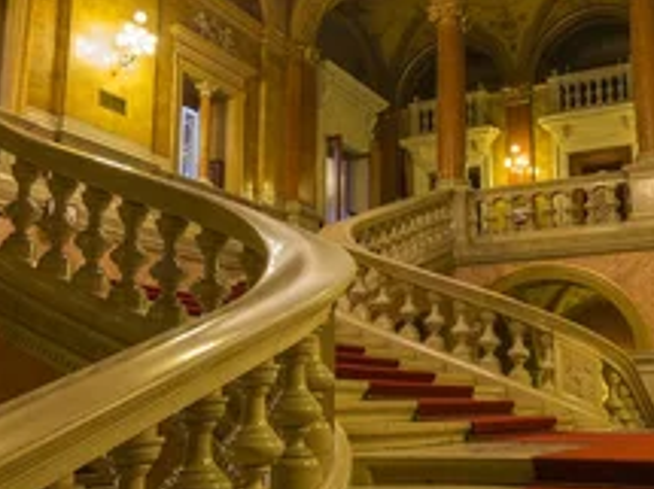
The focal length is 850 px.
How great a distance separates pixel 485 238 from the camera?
1061 centimetres

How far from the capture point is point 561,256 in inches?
399

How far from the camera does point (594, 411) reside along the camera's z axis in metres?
5.95

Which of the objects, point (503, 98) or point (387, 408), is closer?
point (387, 408)

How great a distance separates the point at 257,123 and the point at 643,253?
232 inches

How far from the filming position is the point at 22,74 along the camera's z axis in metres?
9.25

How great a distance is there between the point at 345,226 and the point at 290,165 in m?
5.78

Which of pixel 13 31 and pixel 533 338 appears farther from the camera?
pixel 13 31

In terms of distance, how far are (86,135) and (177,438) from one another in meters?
6.32

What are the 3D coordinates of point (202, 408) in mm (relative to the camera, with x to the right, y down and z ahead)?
(-325, 437, 2287)

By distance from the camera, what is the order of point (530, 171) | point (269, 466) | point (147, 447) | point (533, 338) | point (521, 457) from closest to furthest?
1. point (147, 447)
2. point (269, 466)
3. point (521, 457)
4. point (533, 338)
5. point (530, 171)

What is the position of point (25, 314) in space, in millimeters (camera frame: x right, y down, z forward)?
(-1412, 332, 4135)

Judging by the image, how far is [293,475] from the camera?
2.70 meters

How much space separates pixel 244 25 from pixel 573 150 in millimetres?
6767

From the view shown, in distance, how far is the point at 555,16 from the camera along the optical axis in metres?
16.3

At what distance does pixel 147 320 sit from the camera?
403 centimetres

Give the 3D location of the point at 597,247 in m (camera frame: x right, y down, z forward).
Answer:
(3.24, 0.04, 9.95)

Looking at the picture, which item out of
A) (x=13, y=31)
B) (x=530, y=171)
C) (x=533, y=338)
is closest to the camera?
(x=533, y=338)

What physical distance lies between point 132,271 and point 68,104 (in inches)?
237

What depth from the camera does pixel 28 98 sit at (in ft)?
30.3

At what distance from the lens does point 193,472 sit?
228cm

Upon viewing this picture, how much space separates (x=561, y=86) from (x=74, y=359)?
44.6 feet

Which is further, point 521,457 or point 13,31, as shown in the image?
point 13,31
